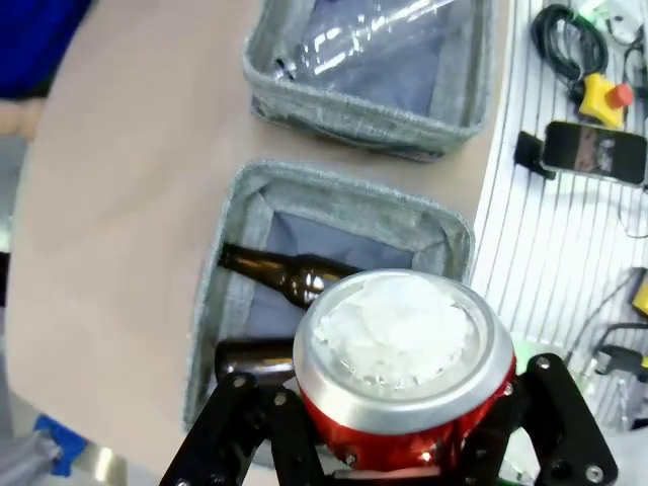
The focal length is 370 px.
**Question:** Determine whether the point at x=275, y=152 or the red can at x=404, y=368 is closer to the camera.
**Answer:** The red can at x=404, y=368.

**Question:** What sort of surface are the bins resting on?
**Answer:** A light tan tabletop

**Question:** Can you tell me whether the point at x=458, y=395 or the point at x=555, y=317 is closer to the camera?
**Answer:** The point at x=458, y=395.

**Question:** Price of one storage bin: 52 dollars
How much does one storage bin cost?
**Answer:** 52 dollars

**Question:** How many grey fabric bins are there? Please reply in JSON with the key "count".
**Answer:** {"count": 2}

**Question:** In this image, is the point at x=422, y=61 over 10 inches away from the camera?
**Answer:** Yep.

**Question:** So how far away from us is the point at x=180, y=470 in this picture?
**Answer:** 3.1 inches.

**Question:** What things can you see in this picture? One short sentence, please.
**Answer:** A can held by a black gripper, fabric bins, brown glass bottles, a clear plastic bottle, a phone-like device and some cables.

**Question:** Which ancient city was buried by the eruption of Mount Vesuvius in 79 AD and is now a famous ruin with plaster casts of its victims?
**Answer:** Pompeii

